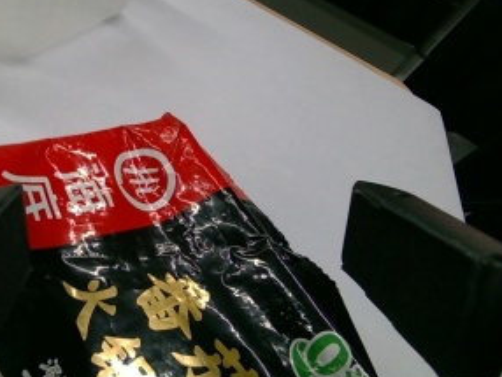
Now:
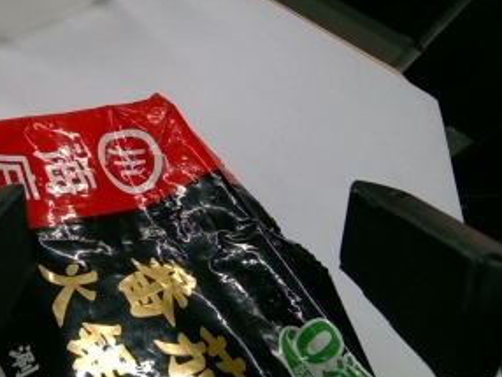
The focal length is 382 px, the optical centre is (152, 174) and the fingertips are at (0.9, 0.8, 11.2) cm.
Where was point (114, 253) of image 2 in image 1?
[132, 269]
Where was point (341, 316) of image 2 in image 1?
[349, 329]
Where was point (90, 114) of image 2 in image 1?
[106, 135]
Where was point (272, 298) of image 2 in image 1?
[283, 312]
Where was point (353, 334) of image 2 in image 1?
[361, 346]
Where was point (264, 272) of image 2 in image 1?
[274, 286]
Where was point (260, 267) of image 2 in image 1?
[270, 281]
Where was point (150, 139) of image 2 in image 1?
[163, 158]
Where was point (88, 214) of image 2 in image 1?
[106, 232]
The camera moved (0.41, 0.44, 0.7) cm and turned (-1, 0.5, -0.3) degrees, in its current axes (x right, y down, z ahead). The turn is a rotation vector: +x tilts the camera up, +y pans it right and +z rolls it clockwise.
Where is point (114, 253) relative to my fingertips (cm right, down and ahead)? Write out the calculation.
In image 1: (132, 269)
Lens distortion: small
Without the rotation = (132, 269) rotated by (1, -0.5, 0.3) degrees = (128, 262)
Parallax in x = 128 − 114 = 14 px
Pixels from centre = 128 − 152 = -24 px
Depth = (focal length × move right − pixels from centre × move ahead) ÷ parallax = (382 × 0.41 − (-24) × 0.7) ÷ 14 = (156.62 − (-16.8)) ÷ 14 = 173.42 ÷ 14 = 12.4 cm
Right of the camera = (x − centre x) × depth ÷ focal length = (114 − 152) × 12.4 ÷ 382 = -1.2 cm
Down from the camera = (y − centre y) × depth ÷ focal length = (253 − 174) × 12.4 ÷ 382 = 2.6 cm
Offset = (right, down, depth) − fingertips = (-1.2, 2.6, 12.4) − (0.9, 0.8, 11.2) = (-2.1, 1.8, 1.2) cm
Between the fingers? no
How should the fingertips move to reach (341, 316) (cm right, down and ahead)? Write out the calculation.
In image 1: (349, 329)
Lens distortion: small
Without the rotation = (349, 329) rotated by (1, -0.5, 0.3) degrees = (343, 322)
Parallax in y = 322 − 316 = 6 px, too small to triangulate
Depth by eye ≈ 12.8 cm
Right of the camera = (x − centre x) × depth ÷ focal length = (341 − 152) × 12.8 ÷ 382 = 6.3 cm
Down from the camera = (y − centre y) × depth ÷ focal length = (316 − 174) × 12.8 ÷ 382 = 4.8 cm
Offset = (right, down, depth) − fingertips = (6.3, 4.8, 12.8) − (0.9, 0.8, 11.2) = (5.4, 4.0, 1.6) cm
Between the fingers? no
